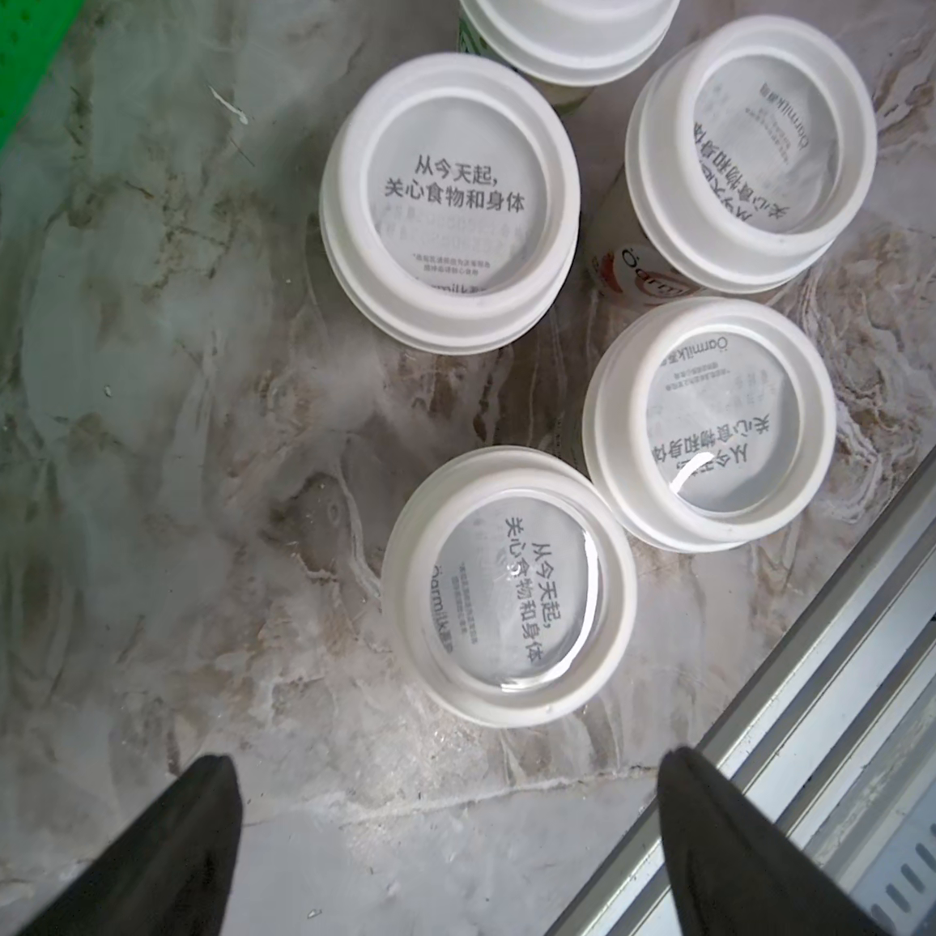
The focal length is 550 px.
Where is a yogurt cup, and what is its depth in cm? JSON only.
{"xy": [448, 181], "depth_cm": 15.0}
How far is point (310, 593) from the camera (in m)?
0.211
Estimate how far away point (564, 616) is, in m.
0.156
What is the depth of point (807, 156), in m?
0.168
